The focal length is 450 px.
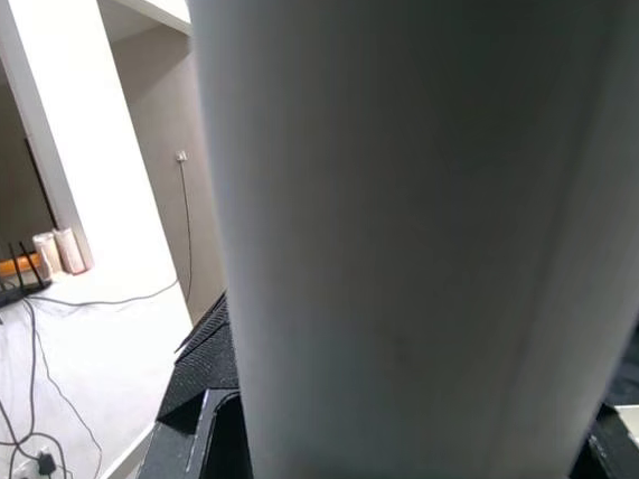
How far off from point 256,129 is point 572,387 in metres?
0.05

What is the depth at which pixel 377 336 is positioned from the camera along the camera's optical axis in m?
0.05

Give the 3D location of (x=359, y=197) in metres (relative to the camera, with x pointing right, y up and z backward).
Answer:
(0.004, 0.004, -0.048)

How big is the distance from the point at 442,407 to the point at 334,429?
1.5 cm

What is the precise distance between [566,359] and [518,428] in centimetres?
1.2

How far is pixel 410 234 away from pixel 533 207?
13 millimetres

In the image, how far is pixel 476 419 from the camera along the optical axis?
6.0 cm

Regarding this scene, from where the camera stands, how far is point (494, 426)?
0.200 ft

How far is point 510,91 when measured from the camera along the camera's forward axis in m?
0.04

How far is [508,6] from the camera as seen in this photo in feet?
0.13

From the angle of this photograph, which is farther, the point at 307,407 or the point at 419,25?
the point at 307,407

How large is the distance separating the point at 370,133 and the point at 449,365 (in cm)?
2.9

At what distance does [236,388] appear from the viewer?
7.0 centimetres

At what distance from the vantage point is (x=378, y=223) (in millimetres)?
48

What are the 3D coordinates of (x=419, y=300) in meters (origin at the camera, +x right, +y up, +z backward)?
(0.011, -0.007, -0.050)

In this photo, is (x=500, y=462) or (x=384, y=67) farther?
(x=500, y=462)

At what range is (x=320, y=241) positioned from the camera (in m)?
0.05

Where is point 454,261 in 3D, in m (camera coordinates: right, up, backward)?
(0.014, -0.002, -0.048)

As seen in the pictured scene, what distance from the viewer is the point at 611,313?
0.05 meters
